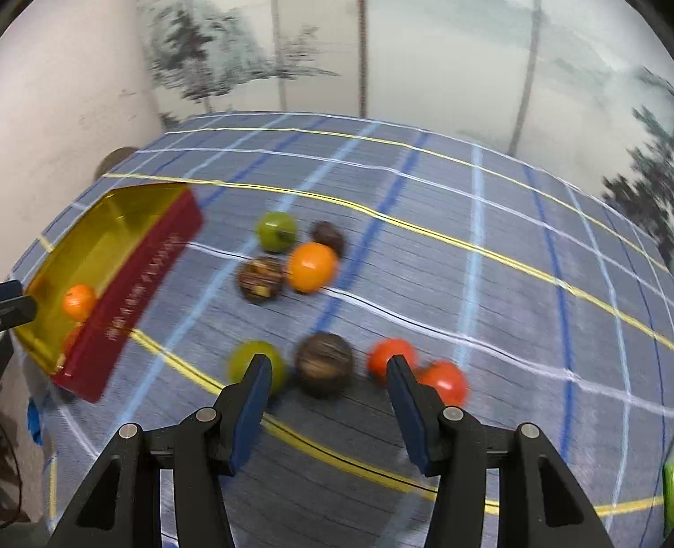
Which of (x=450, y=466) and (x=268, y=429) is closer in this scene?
(x=450, y=466)

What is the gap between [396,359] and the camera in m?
0.11

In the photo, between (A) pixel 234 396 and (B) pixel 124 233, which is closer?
(A) pixel 234 396

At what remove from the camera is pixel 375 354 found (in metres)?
0.16

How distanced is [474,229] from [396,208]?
0.295 feet

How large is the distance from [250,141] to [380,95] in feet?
1.72

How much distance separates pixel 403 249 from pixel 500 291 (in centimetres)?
9.8

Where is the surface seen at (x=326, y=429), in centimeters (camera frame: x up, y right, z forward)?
(-9.3, -0.6, 14.7)

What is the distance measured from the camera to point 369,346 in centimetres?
18.4

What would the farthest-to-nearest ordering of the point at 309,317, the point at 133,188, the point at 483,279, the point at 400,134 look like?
the point at 400,134
the point at 133,188
the point at 483,279
the point at 309,317

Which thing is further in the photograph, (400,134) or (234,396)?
(400,134)

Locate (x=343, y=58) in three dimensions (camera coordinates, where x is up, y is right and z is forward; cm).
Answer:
(71.8, 2.9, 71.1)

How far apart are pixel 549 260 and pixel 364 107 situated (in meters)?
0.77

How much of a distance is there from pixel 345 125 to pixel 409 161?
0.610 feet

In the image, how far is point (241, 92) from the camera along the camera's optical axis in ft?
3.55

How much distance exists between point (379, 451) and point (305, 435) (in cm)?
4.5

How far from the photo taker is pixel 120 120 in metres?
1.11

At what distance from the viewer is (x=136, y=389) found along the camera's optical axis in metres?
0.15

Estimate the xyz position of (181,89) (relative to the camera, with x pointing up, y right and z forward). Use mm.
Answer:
(1081, -871, 1135)

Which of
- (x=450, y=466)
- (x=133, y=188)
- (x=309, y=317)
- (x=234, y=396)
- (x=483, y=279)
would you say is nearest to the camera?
(x=450, y=466)

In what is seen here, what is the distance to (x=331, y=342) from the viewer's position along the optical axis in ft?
0.52

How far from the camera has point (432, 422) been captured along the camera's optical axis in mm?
71

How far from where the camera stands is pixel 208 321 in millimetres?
198
